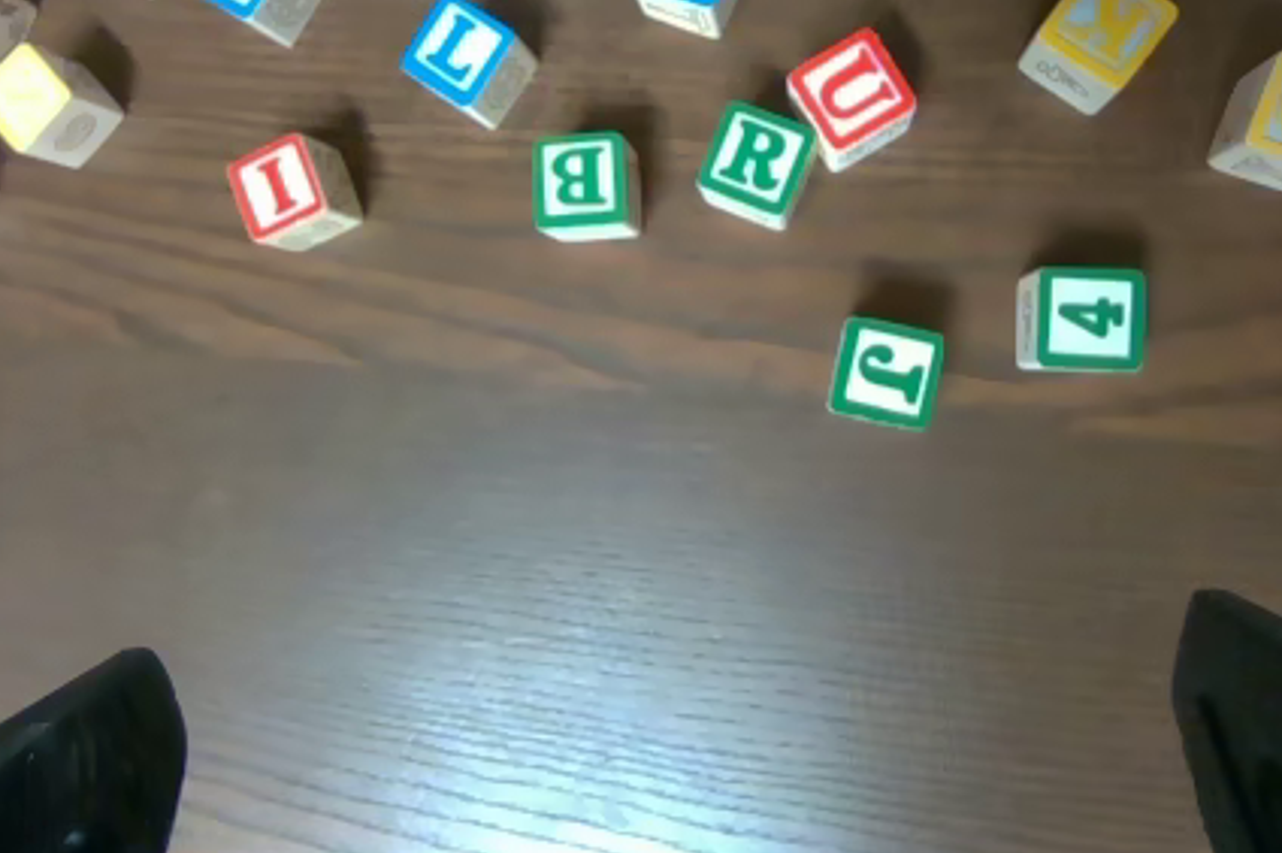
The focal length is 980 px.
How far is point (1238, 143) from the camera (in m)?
0.289
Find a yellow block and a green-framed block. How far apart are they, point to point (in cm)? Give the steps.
Yellow block: pixel (1114, 16), depth: about 29.0 cm
Green-framed block: pixel (890, 358), depth: about 29.9 cm
Difference across the image: about 12.1 cm
Depth difference = 29.9 - 29.0 = 0.9 cm
Distance = sqrt(difference across the image^2 + depth difference^2) = sqrt(12.1^2 + 0.9^2) = 12.1 cm
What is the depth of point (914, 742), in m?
0.322
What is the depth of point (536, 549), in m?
0.347
